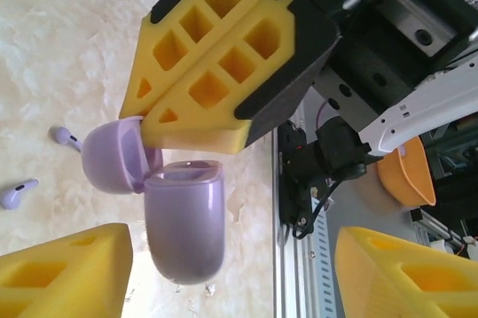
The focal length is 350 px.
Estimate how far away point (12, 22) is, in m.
0.353
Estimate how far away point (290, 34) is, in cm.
10.3
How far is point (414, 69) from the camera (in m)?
0.120
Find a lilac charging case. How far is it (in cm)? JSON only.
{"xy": [183, 191], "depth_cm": 8.6}
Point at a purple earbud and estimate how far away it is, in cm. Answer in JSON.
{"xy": [10, 198], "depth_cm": 27.4}
